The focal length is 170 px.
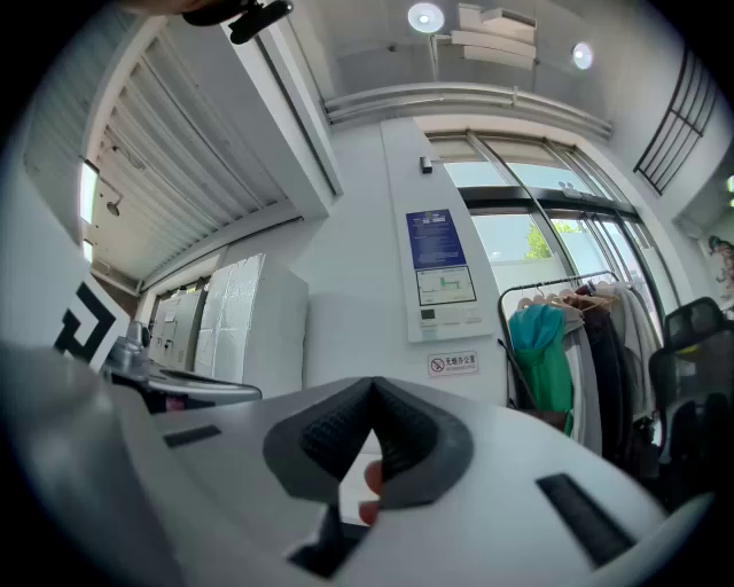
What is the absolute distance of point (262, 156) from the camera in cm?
84.0

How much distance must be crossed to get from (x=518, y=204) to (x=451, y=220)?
1078mm

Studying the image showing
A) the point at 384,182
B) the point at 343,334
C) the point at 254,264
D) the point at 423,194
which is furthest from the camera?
the point at 384,182

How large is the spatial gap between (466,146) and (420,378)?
3414 millimetres

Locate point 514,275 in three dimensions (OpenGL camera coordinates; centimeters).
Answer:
(112.1, 13.0, -113.1)

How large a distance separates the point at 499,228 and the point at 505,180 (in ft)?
2.826

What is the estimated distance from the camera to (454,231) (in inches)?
39.31

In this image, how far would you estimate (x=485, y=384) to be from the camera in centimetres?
67.9

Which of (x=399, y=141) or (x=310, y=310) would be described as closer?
(x=310, y=310)

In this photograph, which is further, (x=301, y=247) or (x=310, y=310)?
(x=301, y=247)

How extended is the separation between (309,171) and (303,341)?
114.0cm

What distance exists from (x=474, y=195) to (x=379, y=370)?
5.686ft

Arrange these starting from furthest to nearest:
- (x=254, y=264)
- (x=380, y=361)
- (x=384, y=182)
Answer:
(x=384, y=182) > (x=380, y=361) > (x=254, y=264)

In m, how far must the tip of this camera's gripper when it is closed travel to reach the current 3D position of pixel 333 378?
0.871

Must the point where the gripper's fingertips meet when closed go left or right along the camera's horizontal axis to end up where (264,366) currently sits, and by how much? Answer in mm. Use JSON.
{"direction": "left", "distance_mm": 423}

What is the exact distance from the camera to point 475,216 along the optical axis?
58.46 inches

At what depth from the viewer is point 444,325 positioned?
31.46 inches

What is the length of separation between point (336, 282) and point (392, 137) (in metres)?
2.103

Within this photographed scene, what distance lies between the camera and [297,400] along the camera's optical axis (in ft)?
0.217

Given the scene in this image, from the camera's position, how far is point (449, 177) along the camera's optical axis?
4.026 feet

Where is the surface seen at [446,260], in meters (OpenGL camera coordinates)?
(0.428, 0.179, -0.930)

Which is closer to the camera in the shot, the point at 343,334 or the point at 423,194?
the point at 343,334

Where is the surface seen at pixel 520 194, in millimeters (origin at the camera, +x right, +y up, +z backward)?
(1516, 1001, -1300)

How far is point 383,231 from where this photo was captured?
1.149m

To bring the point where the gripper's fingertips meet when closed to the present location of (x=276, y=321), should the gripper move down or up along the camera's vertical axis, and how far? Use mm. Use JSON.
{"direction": "down", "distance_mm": 78}

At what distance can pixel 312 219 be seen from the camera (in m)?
1.392

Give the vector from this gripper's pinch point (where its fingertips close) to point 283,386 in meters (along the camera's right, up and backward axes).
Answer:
(-0.390, -0.377, -0.576)
